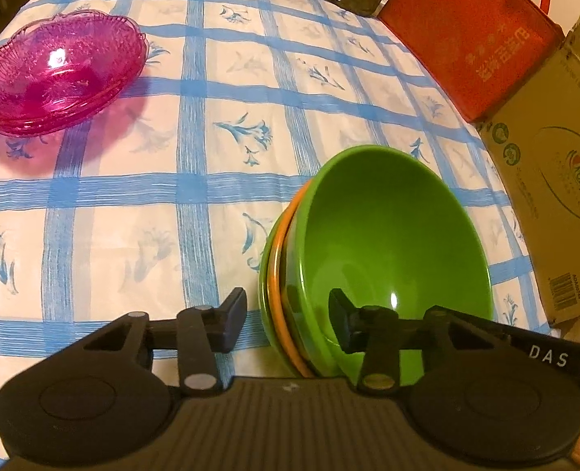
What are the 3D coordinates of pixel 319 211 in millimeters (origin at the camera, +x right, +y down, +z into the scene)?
(17, -14, 180)

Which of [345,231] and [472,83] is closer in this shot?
[345,231]

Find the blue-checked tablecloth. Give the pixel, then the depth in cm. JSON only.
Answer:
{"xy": [200, 133], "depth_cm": 26.0}

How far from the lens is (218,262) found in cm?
22.5

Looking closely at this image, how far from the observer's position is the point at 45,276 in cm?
16.9

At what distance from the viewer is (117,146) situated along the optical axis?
225mm

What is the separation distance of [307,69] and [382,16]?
37.7 cm

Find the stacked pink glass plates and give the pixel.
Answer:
(59, 76)

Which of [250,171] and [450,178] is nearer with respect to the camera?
[250,171]

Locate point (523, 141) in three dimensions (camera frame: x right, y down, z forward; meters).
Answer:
(0.414, -0.160, 0.401)

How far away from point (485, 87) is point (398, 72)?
0.571 feet

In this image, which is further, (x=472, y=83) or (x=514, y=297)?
(x=472, y=83)

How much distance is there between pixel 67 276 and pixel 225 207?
139 mm

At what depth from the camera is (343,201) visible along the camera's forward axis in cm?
18.6

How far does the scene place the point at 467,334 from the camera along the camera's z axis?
8.2 cm

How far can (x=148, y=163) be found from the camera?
0.23 metres

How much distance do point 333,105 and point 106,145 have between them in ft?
0.84

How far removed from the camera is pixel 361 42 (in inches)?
17.54

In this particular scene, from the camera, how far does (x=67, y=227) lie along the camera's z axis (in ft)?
0.62
